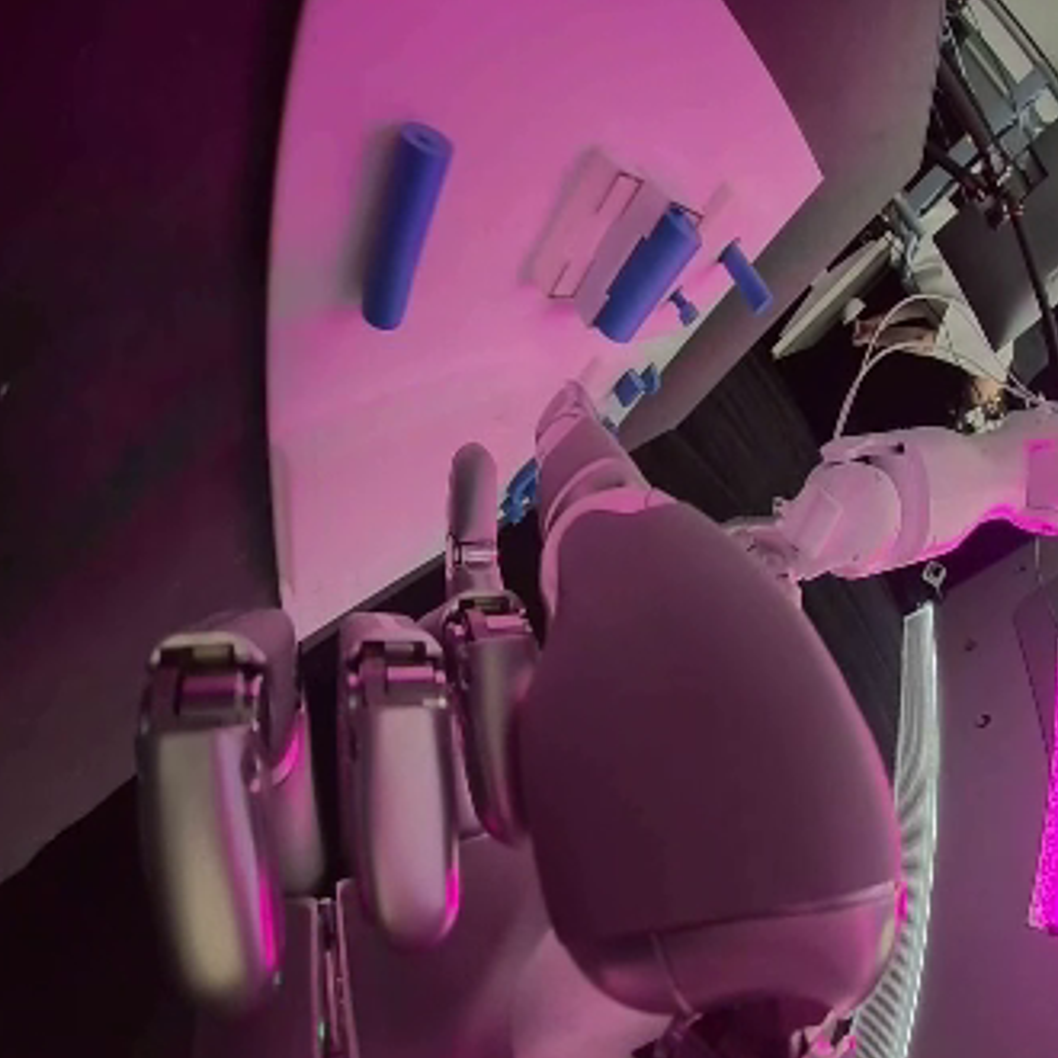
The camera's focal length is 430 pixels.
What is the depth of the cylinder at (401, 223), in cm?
9.9
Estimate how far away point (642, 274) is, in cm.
17.4
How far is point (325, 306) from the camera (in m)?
0.111
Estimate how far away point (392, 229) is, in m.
0.093
